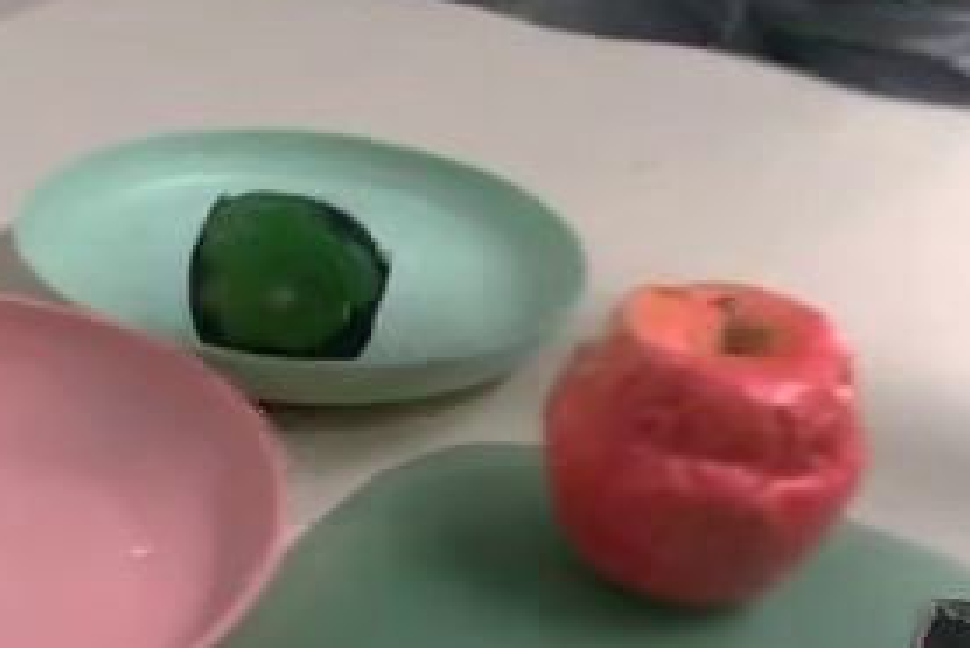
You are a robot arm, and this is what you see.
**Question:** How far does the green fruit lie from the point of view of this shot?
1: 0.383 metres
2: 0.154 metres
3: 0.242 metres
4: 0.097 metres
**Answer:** 1

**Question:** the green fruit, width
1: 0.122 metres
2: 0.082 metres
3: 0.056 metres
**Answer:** 3

